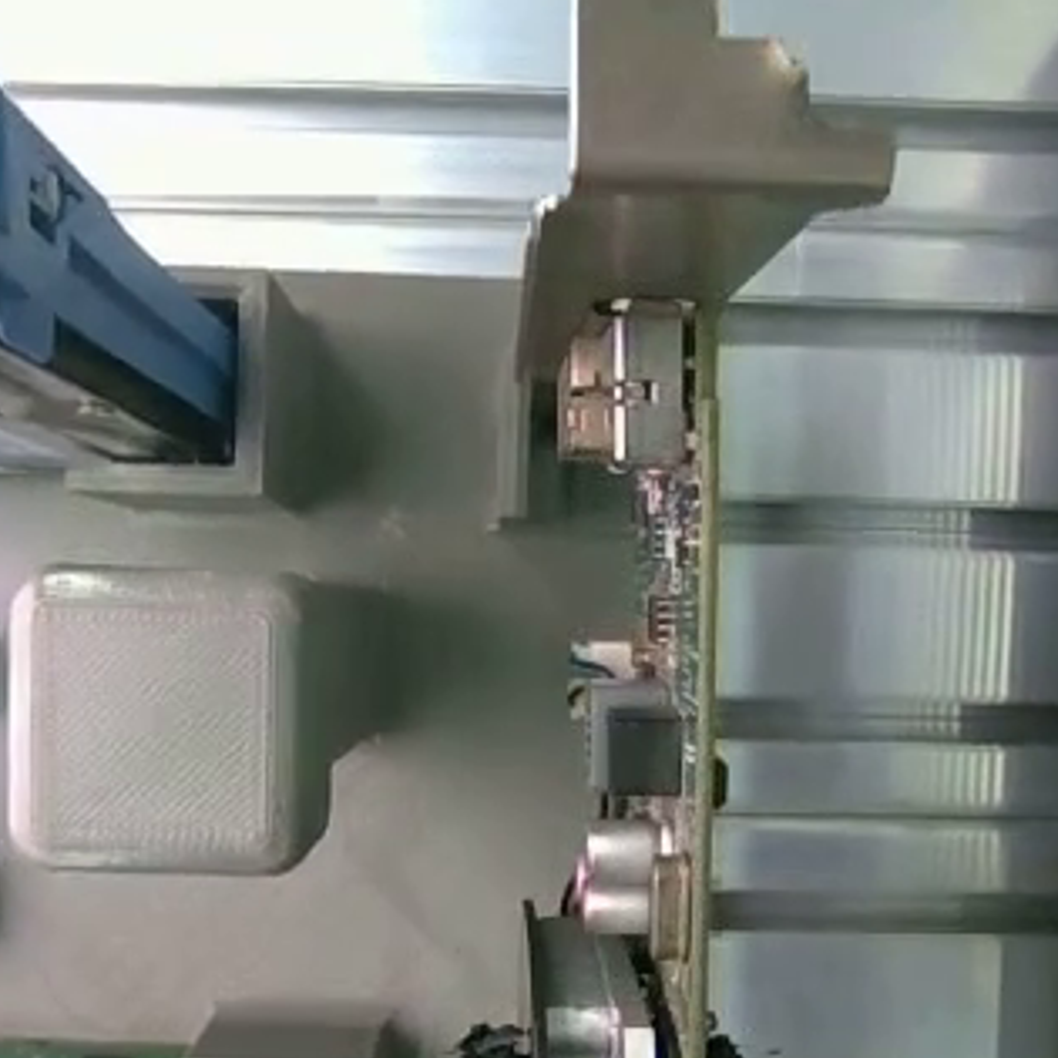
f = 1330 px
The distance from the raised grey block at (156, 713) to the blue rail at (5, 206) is 5 cm.
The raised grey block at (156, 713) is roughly 3 cm across.
